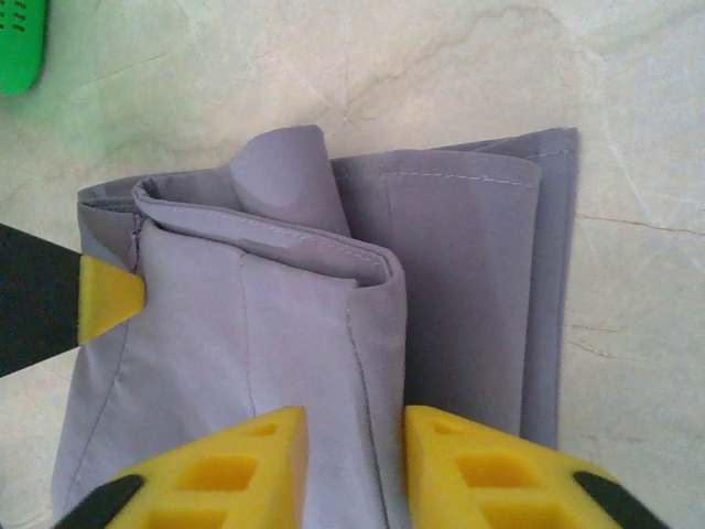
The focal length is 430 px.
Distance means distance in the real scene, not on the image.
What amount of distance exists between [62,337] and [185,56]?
0.150m

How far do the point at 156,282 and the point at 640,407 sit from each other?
7.02 inches

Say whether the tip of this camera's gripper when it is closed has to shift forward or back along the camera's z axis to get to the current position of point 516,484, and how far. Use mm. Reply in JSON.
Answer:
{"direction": "back", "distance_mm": 24}

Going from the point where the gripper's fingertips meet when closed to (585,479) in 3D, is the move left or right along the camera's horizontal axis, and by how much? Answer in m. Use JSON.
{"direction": "right", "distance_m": 0.032}

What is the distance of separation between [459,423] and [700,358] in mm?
72

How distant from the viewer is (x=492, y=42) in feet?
0.443

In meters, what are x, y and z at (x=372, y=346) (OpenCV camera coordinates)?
(0.005, 0.017, 0.091)

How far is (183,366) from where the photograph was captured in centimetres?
17.9

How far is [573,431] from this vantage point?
122mm

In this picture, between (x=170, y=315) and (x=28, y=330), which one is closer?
(x=28, y=330)

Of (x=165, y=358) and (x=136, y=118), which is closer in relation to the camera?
(x=165, y=358)

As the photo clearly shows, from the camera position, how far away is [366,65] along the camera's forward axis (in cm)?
16.1

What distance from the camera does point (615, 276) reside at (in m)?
0.117

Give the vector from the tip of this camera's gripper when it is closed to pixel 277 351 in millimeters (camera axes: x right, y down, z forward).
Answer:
(-22, -10, 36)

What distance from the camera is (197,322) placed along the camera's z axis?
0.170 m

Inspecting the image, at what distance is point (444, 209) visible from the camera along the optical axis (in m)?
0.123

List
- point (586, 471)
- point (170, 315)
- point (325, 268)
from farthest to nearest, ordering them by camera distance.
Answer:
point (170, 315) > point (325, 268) > point (586, 471)

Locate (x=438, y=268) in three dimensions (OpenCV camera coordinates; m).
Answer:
(0.026, 0.001, 0.123)

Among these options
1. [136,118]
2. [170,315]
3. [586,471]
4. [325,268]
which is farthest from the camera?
[136,118]

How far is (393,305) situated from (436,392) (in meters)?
0.044

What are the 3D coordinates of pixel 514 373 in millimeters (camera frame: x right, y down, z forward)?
(47, 30, 121)

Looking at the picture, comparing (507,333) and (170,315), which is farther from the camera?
(170,315)

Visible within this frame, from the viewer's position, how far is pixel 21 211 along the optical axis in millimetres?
339

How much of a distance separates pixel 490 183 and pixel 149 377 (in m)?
0.164

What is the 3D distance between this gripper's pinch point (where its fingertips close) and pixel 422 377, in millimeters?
39

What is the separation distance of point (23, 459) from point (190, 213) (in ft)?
1.060

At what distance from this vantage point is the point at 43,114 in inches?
12.46
